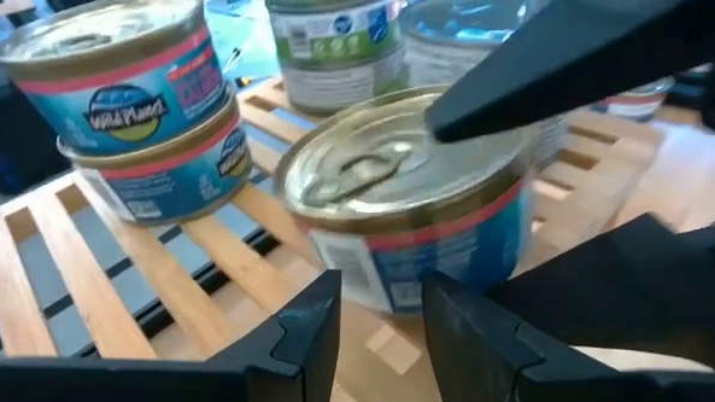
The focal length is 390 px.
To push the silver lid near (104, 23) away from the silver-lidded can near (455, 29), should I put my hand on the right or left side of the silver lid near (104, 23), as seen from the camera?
right

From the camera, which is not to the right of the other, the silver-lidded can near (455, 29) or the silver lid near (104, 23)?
the silver lid

